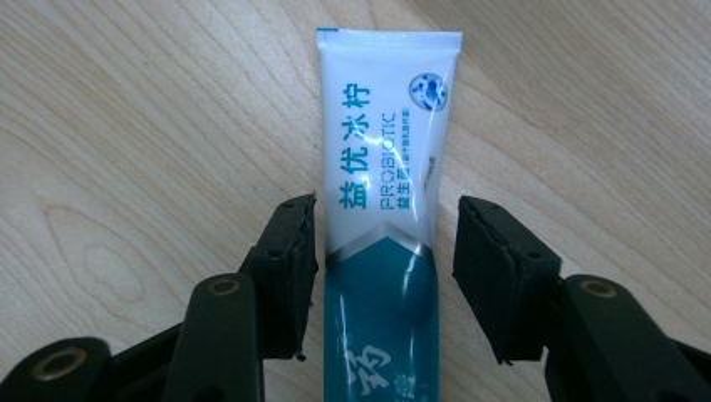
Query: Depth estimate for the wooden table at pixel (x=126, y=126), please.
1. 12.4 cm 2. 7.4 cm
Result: 1.
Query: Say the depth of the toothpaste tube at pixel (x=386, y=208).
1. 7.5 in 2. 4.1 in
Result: 2.
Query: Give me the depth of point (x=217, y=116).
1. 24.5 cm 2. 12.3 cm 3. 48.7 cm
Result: 2.
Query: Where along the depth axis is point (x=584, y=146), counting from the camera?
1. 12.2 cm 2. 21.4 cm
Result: 1.
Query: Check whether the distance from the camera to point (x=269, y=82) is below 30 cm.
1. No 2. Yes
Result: 2.
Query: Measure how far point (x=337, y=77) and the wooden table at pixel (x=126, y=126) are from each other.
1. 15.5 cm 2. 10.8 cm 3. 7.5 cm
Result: 3.
